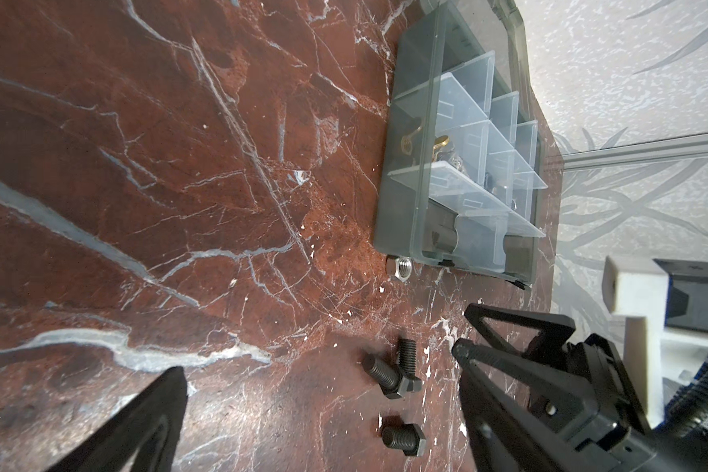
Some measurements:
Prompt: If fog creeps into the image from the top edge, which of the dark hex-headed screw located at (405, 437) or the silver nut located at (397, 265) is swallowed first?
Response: the silver nut

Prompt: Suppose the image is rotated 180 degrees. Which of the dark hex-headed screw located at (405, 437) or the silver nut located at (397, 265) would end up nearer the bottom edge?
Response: the silver nut

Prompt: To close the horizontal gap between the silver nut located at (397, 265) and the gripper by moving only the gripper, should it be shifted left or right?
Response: right

